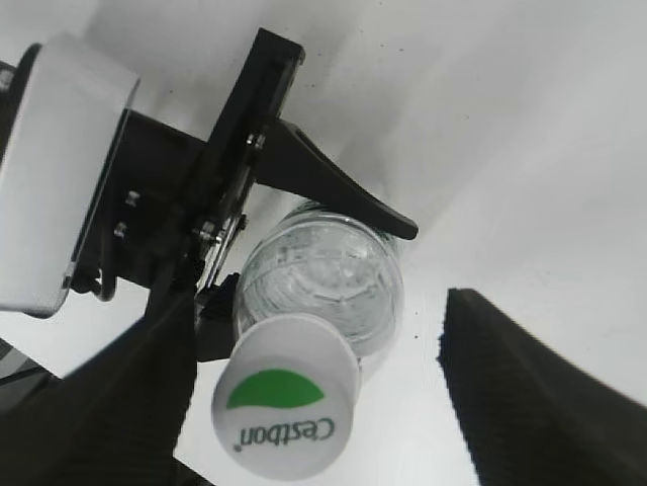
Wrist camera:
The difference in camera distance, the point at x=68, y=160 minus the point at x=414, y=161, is -6 inches.
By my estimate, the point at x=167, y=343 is 4 inches from the camera.
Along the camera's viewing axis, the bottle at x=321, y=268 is 7 inches out.
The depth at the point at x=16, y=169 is 5 inches.
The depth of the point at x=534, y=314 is 11 inches.
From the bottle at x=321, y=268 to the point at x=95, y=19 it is 9 inches.
